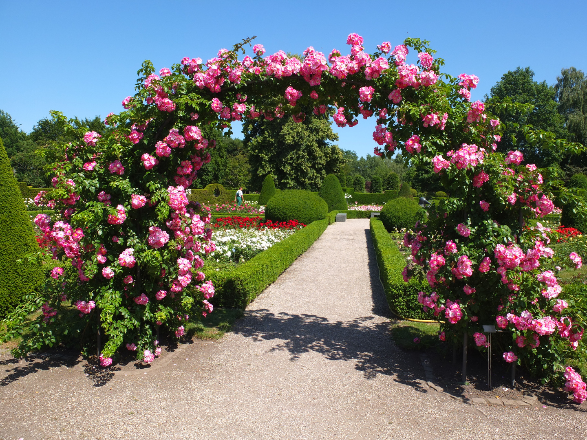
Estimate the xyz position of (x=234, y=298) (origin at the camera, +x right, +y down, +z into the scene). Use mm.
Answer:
(-924, 1224, 5938)

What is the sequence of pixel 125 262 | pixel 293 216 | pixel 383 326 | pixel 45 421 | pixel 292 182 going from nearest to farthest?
pixel 45 421 → pixel 125 262 → pixel 383 326 → pixel 293 216 → pixel 292 182

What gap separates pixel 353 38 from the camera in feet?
12.7

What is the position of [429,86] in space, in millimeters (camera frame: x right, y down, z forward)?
(1305, -1282, 3625)

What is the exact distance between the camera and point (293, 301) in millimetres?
6375

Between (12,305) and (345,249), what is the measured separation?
334 inches

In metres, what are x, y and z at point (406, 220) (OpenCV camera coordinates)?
(4.02, 0.02, 13.52)

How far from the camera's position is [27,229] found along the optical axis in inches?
195

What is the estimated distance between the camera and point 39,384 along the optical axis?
3434 mm

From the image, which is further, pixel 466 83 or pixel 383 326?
pixel 383 326

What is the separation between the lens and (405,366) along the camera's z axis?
158 inches

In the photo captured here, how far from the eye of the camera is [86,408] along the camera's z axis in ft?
10.2

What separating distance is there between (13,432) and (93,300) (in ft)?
4.09

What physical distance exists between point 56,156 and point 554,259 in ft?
15.8

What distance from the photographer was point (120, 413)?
3.05 meters

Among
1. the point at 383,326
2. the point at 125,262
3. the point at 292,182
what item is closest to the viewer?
the point at 125,262

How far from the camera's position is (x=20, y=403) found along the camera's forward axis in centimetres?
313

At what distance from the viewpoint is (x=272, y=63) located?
12.8 ft

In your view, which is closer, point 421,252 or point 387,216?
point 421,252

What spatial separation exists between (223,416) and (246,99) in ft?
10.1

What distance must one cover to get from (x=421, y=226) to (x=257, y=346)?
2.35 meters

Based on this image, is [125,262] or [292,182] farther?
[292,182]

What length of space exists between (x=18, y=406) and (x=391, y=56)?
4557mm
